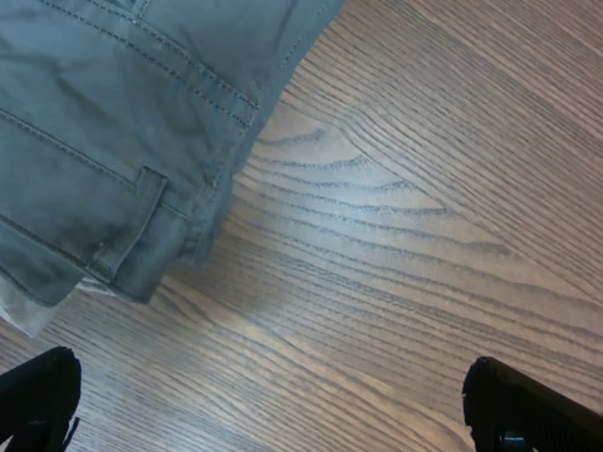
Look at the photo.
Point column 9, row 132 appears at a camera distance of 14.7cm.
Point column 377, row 363 appears at a camera distance of 27.0cm.
Point column 519, row 54 appears at a camera distance of 26.1cm.
Point column 50, row 201 appears at a camera distance of 15.1cm.
Point column 397, row 82 appears at a camera distance of 25.0cm.
Point column 132, row 163 appears at a camera distance of 15.2cm.
The camera depth at point column 30, row 68 is 14.6cm.
